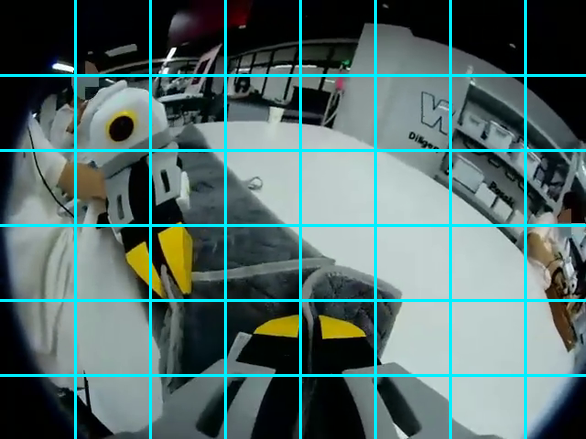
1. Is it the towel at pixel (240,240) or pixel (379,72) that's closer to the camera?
The towel at pixel (240,240)
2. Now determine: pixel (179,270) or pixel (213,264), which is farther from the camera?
Pixel (213,264)
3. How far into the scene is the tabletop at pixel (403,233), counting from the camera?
~291 mm
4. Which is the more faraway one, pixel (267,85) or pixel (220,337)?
Pixel (267,85)
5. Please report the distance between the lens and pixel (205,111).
~758 mm
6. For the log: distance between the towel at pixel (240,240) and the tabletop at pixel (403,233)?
~249 mm
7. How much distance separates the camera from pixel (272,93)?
~4046 mm
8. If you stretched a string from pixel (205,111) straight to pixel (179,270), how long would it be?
~995 mm
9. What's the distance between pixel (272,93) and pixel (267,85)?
~343 mm
